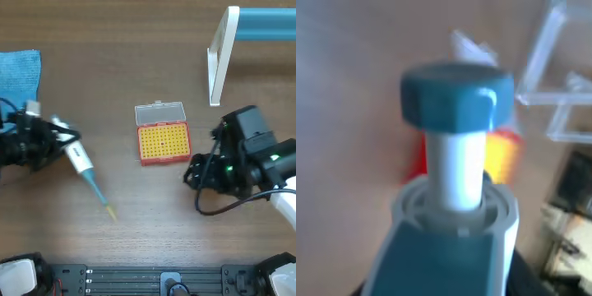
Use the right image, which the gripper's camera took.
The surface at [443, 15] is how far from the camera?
About 11in from the camera.
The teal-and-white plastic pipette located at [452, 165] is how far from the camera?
About 3in from the camera.
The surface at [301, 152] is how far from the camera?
About 7in from the camera.
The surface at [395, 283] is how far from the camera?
About 2in from the camera.
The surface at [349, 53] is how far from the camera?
About 8in from the camera.
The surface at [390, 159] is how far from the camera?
About 11in from the camera.
